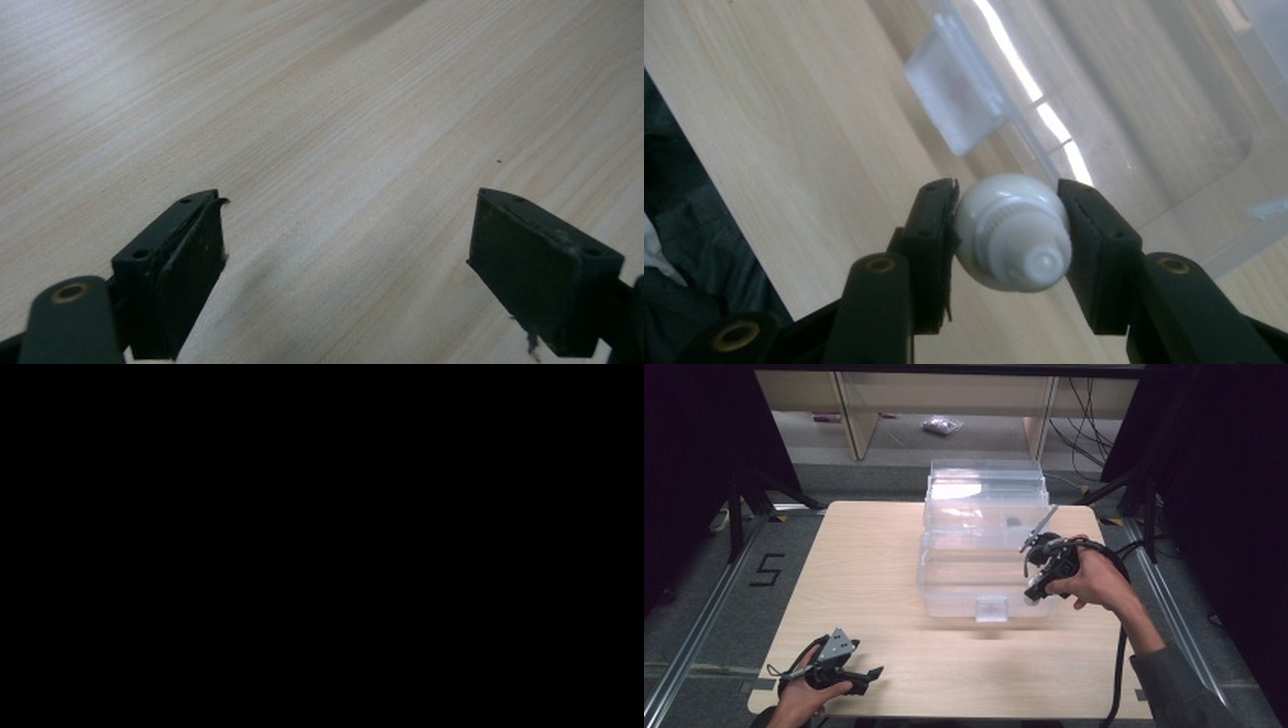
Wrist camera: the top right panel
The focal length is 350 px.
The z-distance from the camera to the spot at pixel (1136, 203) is 276 mm.
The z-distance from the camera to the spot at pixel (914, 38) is 279 mm.
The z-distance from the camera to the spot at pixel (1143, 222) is 276 mm.
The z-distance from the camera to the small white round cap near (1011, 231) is 77 mm.
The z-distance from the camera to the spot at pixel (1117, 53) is 278 mm.
